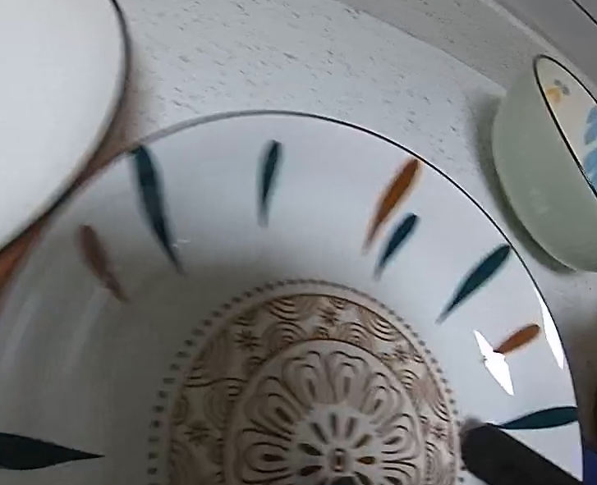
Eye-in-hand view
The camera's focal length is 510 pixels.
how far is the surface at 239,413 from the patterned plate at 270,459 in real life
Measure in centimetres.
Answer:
1.4
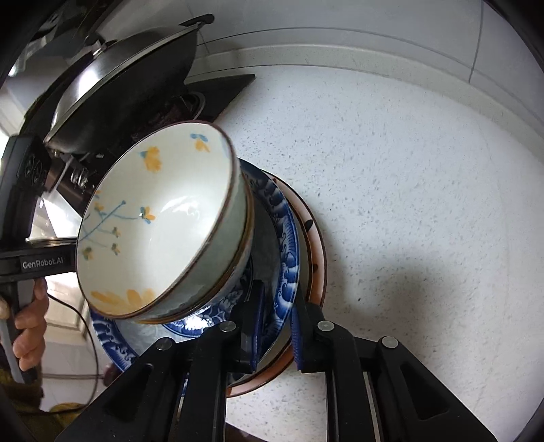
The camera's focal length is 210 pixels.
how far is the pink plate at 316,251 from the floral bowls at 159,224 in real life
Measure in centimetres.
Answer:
12.2
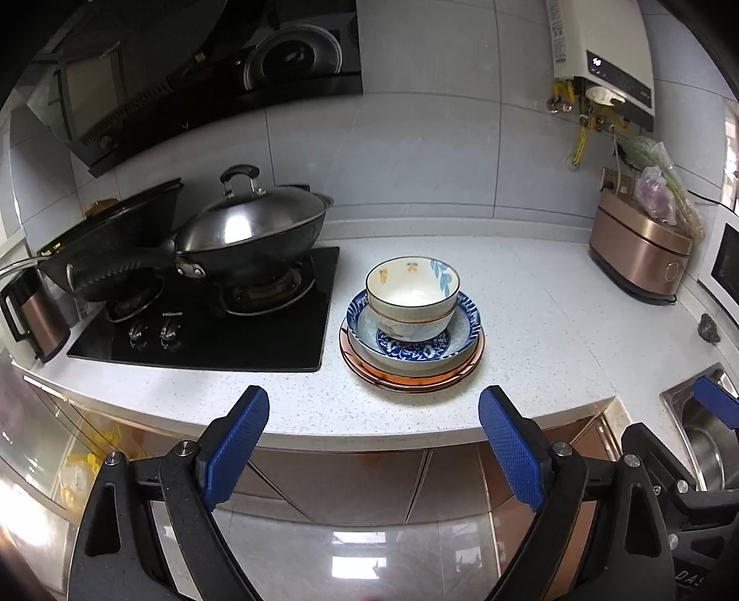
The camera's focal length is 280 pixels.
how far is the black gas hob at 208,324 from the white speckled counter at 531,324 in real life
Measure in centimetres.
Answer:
61.0
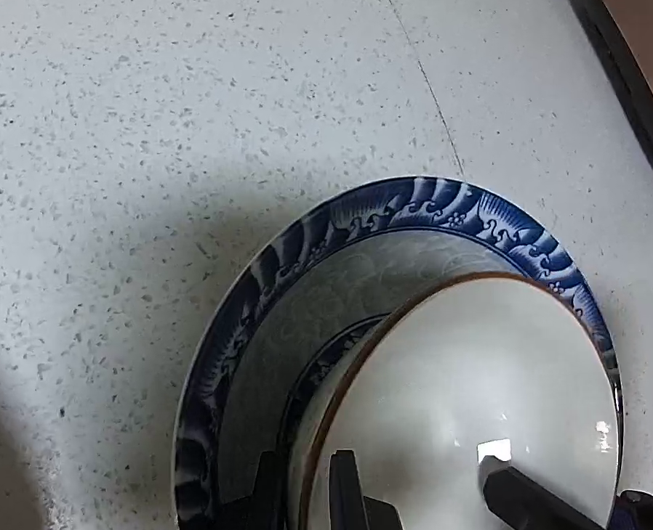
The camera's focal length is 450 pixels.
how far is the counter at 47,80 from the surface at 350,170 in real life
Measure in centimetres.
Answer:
12.2
